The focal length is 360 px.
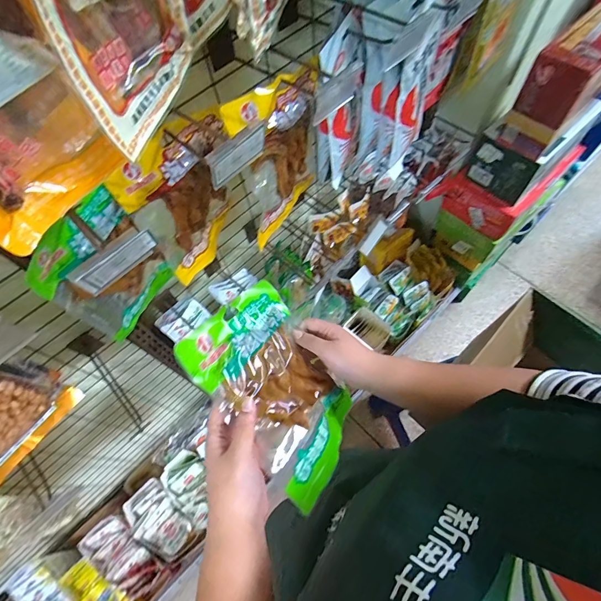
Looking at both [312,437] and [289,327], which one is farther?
[289,327]

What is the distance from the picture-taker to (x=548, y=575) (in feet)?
0.616

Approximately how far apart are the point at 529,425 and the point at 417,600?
0.137 m

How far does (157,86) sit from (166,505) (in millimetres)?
1041

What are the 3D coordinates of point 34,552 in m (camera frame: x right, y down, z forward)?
(-0.707, 0.669, 0.955)

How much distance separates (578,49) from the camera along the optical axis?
0.731 metres

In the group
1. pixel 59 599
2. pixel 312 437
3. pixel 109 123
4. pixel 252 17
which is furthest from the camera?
pixel 59 599

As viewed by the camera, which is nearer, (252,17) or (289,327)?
(252,17)

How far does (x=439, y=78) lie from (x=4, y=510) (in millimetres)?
1036

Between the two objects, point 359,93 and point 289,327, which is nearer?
point 289,327

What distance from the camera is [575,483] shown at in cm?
21.4

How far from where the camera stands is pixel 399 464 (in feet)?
1.005

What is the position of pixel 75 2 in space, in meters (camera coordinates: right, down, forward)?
(-0.135, -0.179, 0.216)

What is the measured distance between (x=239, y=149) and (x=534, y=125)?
2.658 feet

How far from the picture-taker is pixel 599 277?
5.112 ft

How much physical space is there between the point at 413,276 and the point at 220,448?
100.6cm

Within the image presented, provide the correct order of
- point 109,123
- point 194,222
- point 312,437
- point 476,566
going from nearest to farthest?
point 476,566, point 109,123, point 312,437, point 194,222

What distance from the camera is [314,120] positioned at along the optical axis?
1.639 ft

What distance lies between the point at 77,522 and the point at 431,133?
142.0 centimetres

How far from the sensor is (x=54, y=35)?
20.9cm

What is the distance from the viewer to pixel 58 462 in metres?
0.794

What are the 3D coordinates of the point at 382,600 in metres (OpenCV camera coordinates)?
(0.047, 0.173, 0.207)

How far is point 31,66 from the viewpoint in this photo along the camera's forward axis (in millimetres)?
216
